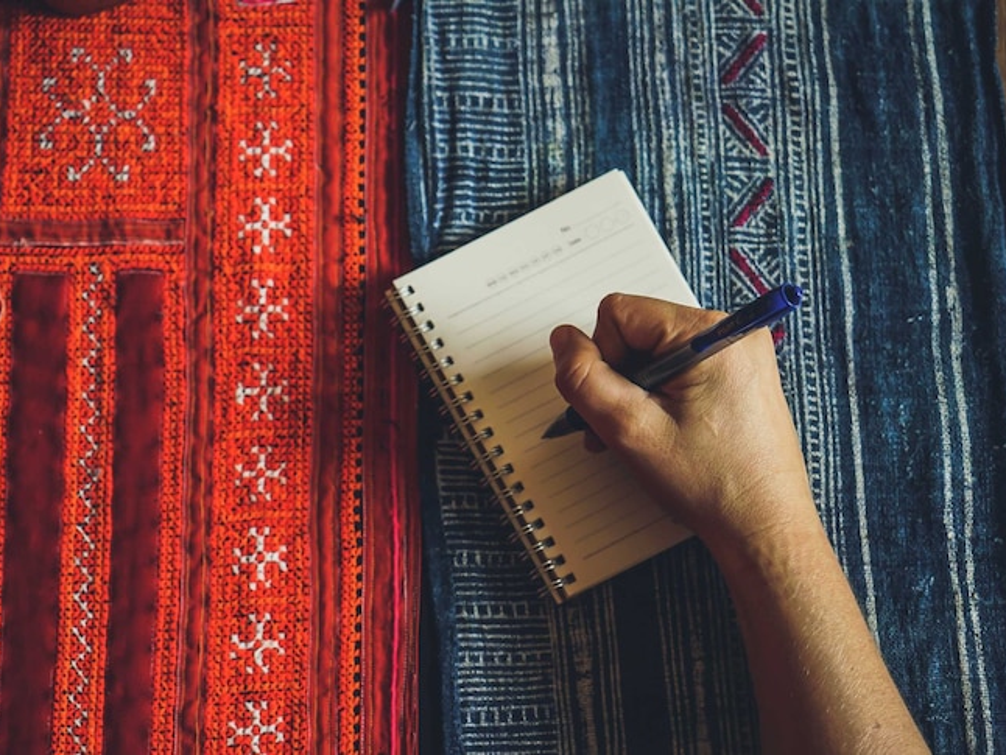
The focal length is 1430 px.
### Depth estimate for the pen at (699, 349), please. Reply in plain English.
Relative to the camera, the pen at (699, 349) sits at a depth of 54.2 centimetres.

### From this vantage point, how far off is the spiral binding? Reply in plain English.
The distance between the lens and the spiral binding is 60.9 centimetres.

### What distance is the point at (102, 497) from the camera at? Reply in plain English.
Looking through the camera, the point at (102, 497) is about 62.5 centimetres away.

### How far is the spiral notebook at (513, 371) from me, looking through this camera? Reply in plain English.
From the viewpoint of this photo, the spiral notebook at (513, 371) is 61.4 centimetres away.

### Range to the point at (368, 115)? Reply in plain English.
Looking through the camera, the point at (368, 115) is about 64.4 centimetres away.

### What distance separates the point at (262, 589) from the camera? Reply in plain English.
The point at (262, 589) lies at roughly 62.2 centimetres from the camera.

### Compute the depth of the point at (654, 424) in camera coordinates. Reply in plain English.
The camera sees the point at (654, 424) at a depth of 56.7 centimetres.

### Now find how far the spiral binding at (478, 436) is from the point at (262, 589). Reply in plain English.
The Euclidean distance from the point at (262, 589) to the spiral binding at (478, 436) measures 11.6 centimetres.

